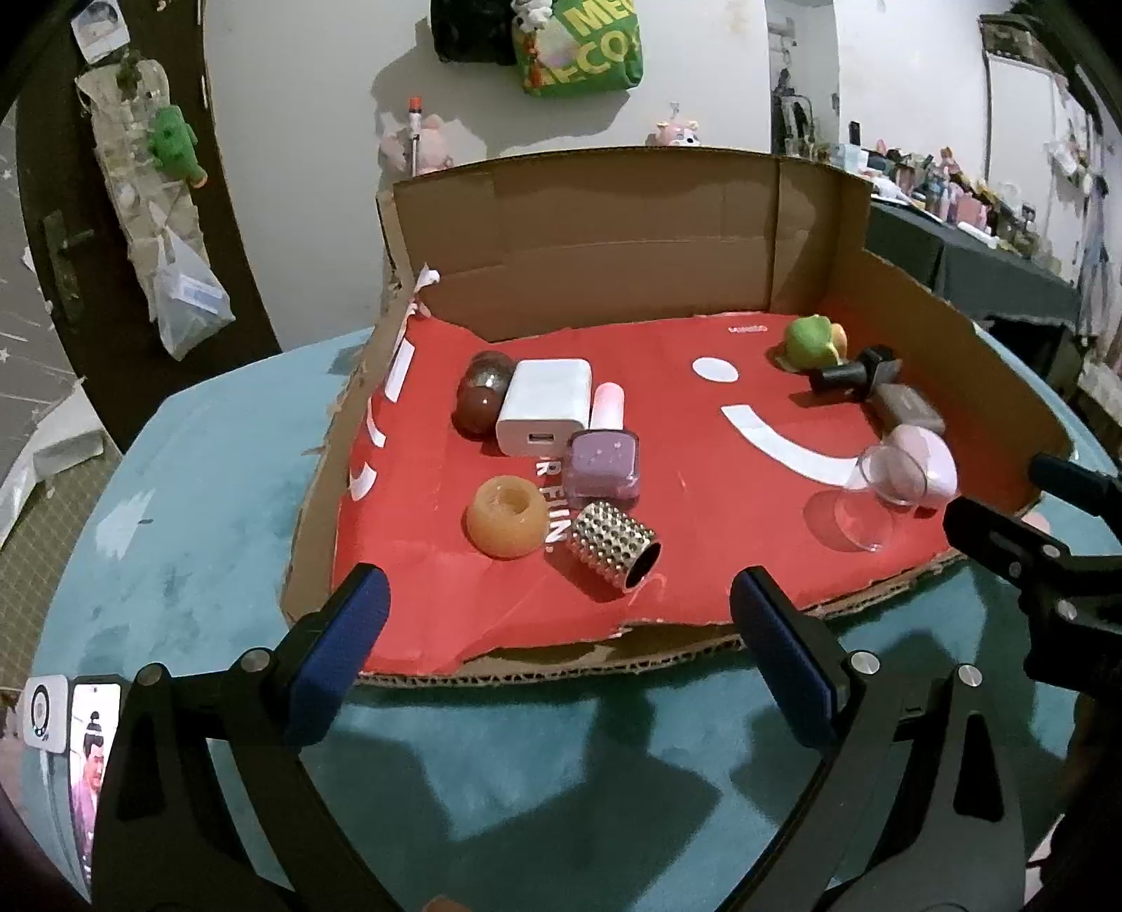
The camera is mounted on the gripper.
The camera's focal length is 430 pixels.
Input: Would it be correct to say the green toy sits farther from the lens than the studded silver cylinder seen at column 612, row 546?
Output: yes
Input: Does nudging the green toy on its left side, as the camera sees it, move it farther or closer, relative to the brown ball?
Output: farther
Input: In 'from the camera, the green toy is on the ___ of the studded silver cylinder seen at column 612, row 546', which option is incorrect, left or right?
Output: left
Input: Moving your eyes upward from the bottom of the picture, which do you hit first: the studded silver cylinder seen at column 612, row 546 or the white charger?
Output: the studded silver cylinder
